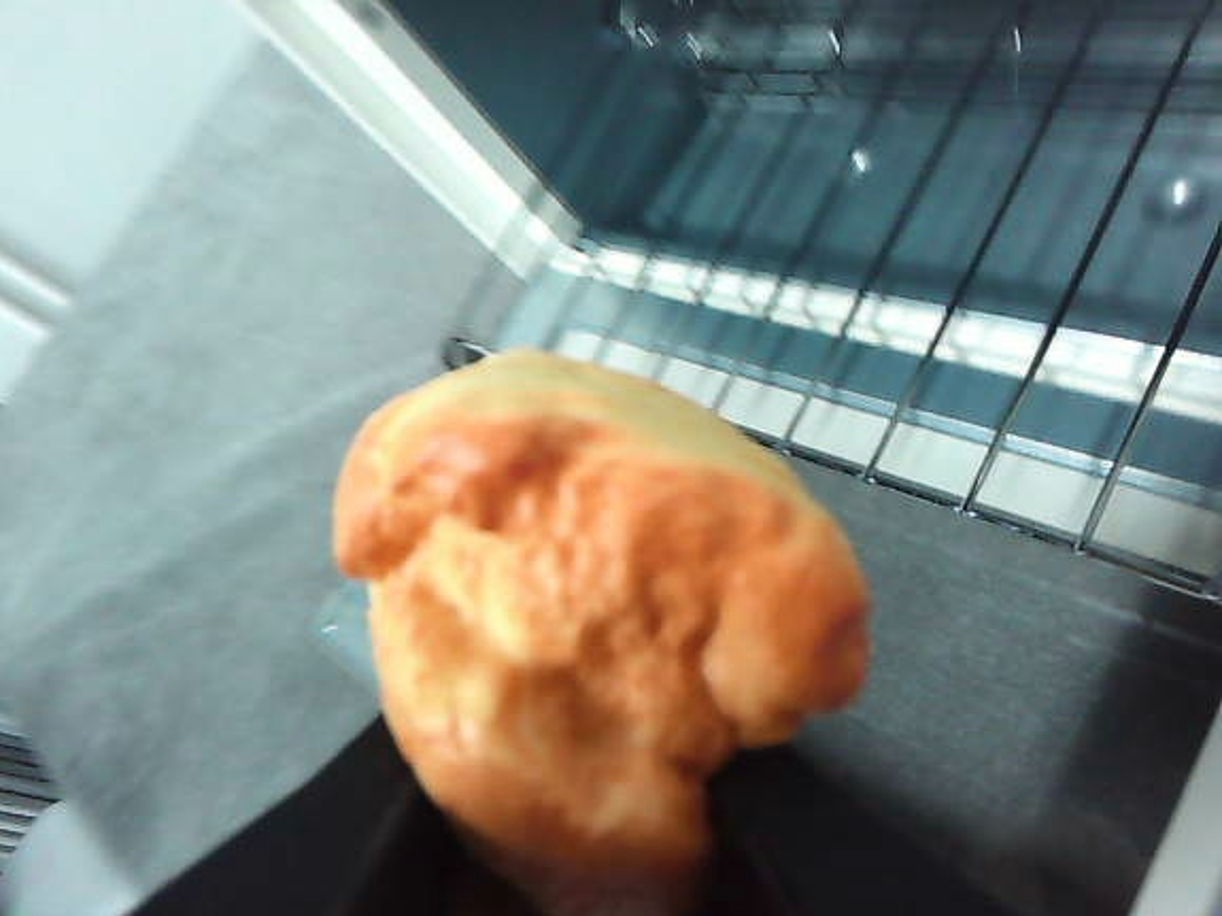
Input: For a two-finger grasp, how wide is the bread @ [619, 600]?
Output: 1.7 in
Input: At what distance from the camera does the bread @ [619, 600] appear?
Output: It's about 3.1 in away.
